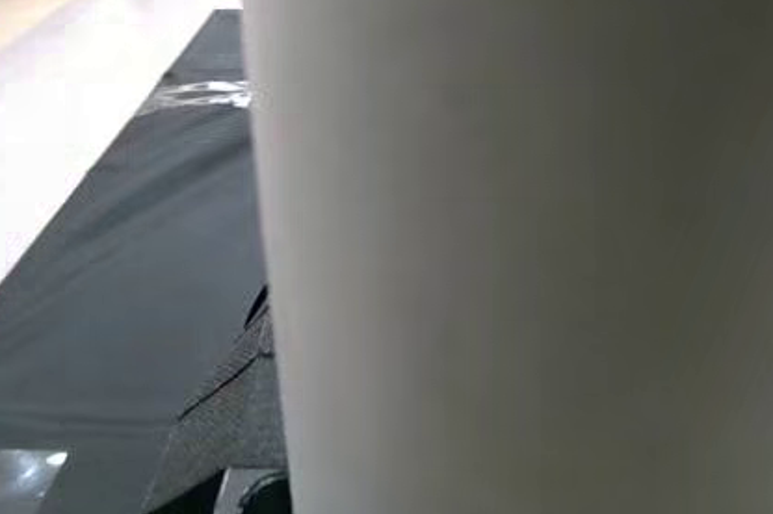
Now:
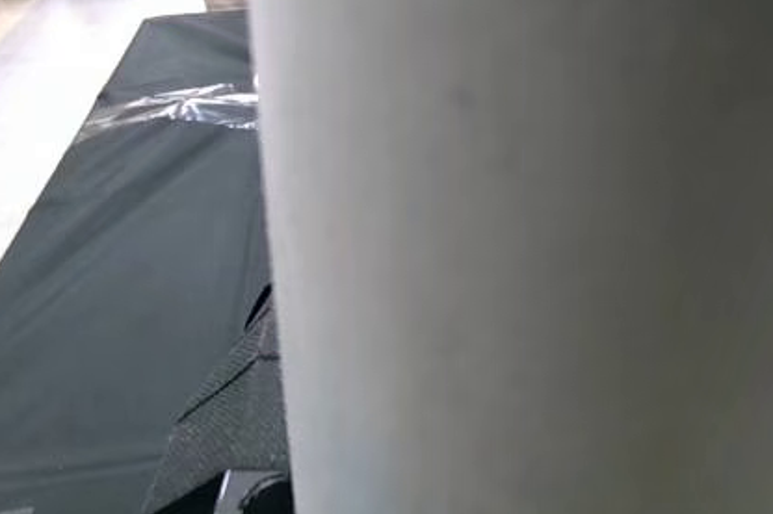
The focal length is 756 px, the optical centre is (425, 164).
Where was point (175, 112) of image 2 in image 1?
[239, 100]
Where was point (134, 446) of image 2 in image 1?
[169, 410]
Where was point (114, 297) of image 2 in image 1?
[162, 266]
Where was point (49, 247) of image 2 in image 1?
[103, 208]
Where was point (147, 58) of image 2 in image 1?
[214, 46]
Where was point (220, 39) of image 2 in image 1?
hidden
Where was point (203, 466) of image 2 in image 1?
on the gripper
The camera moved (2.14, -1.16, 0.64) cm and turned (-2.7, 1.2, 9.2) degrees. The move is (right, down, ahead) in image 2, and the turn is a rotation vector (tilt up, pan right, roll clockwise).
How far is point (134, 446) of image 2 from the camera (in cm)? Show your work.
In image 1: (169, 410)
Lens distortion: small
Corrected for the turn = (169, 410) rotated by (2.7, -1.2, -9.2) degrees = (195, 411)
Disparity in x = 195 − 134 = 61 px
Pixels from centre = 195 − 425 = -230 px
Depth = (focal length × move right − pixels from centre × move ahead) / disparity = (756 × 2.14 − (-230) × 0.64) / 61 = (1617.84 − (-147.2)) / 61 = 1765.04 / 61 = 28.9 cm
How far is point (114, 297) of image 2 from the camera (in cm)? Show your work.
In image 1: (162, 266)
Lens distortion: small
Corrected for the turn = (162, 266) rotated by (2.7, -1.2, -9.2) degrees = (163, 273)
Disparity in x = 163 − 114 = 49 px
Pixels from centre = 163 − 425 = -262 px
Depth = (focal length × move right − pixels from centre × move ahead) / disparity = (756 × 2.14 − (-262) × 0.64) / 49 = (1617.84 − (-167.68)) / 49 = 1785.52 / 49 = 36.4 cm
